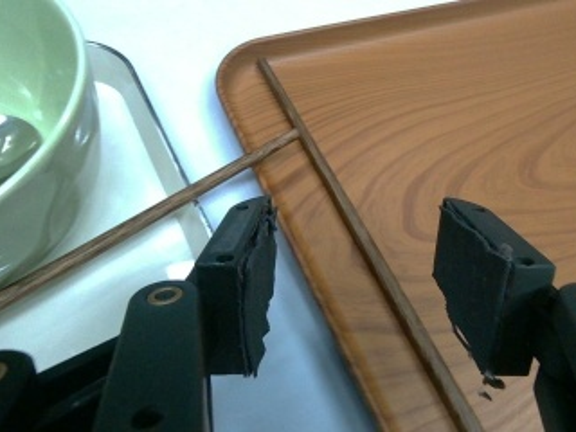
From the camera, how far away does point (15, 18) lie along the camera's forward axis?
0.14 metres

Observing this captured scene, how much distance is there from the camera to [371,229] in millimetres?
167

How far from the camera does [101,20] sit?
221 millimetres

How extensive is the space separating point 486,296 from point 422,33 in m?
0.21

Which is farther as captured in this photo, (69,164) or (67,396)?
(69,164)

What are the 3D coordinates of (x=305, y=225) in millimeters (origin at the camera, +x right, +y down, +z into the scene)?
(8, 4, 166)

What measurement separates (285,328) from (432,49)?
18.7 cm

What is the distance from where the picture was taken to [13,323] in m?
0.14

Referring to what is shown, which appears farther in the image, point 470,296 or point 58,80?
point 58,80

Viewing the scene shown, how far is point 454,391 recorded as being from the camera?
0.447 ft

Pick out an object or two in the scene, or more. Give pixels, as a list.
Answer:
- small clear tray [150,135]

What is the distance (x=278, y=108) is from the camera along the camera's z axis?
0.20m

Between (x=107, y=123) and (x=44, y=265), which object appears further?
(x=107, y=123)

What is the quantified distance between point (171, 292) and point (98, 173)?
11.3cm

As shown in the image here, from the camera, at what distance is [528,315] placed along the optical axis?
72mm

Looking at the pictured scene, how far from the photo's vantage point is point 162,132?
16.7 centimetres

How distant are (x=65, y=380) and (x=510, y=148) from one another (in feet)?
0.69

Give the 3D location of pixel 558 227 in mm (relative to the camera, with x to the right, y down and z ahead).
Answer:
(129, 6, 174)
